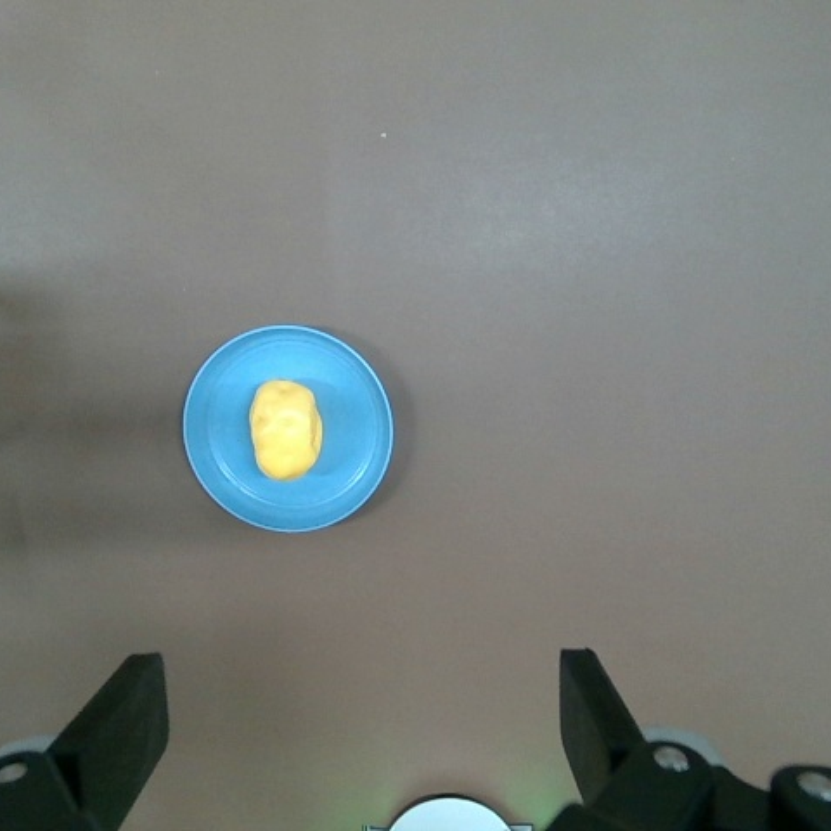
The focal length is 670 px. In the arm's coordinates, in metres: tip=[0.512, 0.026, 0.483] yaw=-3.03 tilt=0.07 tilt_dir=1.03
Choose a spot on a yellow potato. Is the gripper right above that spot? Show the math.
Yellow potato: at (286, 423)
Where the gripper would land: (413, 393)
Gap right in the image ≈ -0.111 m
Gap up in the image ≈ -0.019 m
Image right, in the arm's axes = (cos(yaw), sin(yaw)) = (cos(-3.03), sin(-3.03)) = (-0.994, -0.111)
Image up, in the arm's axes = (-sin(yaw), cos(yaw)) = (0.111, -0.994)
Move = gap right * image right + gap up * image up = -0.111 * (-0.994, -0.111) + (-0.019) * (0.111, -0.994) = (0.108, 0.031) m
Goal = tip + move = (0.512, 0.026) + (0.108, 0.031) = (0.620, 0.057) m
Distance to move = sqrt(0.108^2 + 0.031^2) = 0.112 m
Lined up (within 0.02 m)? 0.112 >= 0.02, so no
